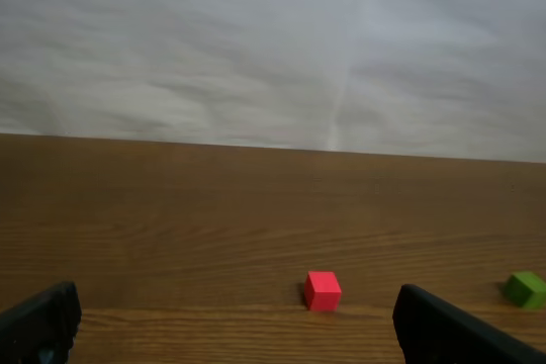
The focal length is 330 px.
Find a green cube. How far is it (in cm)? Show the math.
Location: (528, 291)
Edges: (516, 305), (538, 276)
Apparent span = √((538 - 516)² + (305 - 276)²) = 36 px
Actual span ≈ 4.0 cm
Distance from the camera = focal length · actual span / apparent span = 330 · 4.0 / 36 = 36.7 cm
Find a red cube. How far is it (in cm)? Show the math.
Location: (322, 284)
Edges: (323, 272), (323, 310)
Apparent span = 310 - 272 = 38 px
Actual span ≈ 3.6 cm
Distance from the camera = focal length · actual span / apparent span = 330 · 3.6 / 38 = 31.3 cm
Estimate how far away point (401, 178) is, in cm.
59.3
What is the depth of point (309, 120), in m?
0.645
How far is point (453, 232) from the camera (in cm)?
45.6
